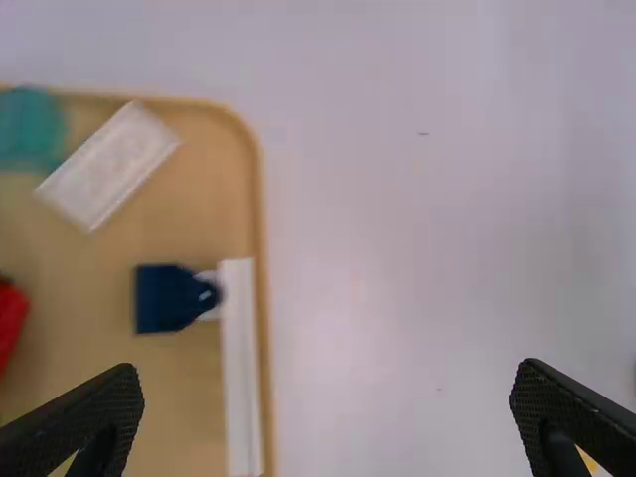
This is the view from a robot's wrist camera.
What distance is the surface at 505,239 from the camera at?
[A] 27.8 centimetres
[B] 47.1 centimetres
A

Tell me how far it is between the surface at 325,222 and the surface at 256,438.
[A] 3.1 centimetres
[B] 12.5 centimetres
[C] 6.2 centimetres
B

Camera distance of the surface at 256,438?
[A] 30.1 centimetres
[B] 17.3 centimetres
B

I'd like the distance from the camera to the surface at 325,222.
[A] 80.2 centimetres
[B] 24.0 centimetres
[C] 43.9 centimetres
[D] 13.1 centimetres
B

